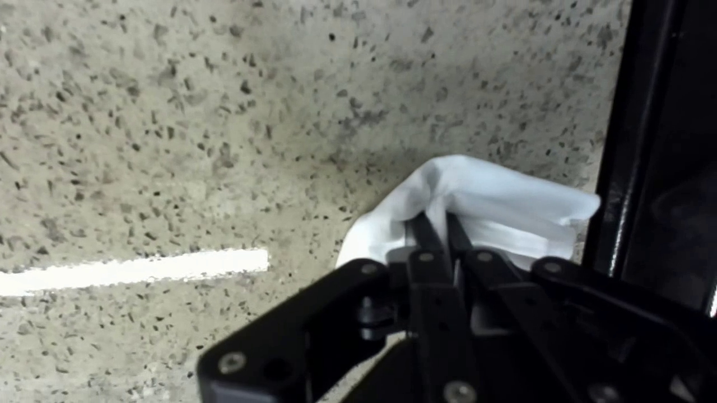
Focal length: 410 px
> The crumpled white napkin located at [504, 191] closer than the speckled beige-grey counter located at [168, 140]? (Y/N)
N
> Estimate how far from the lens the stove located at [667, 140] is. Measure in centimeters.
15.6 cm
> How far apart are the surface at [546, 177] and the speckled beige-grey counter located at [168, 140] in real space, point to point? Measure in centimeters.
15.1 cm
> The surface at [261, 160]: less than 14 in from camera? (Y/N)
Y
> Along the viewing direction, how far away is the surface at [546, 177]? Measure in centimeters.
17.7 cm
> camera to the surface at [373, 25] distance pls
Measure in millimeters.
143 mm
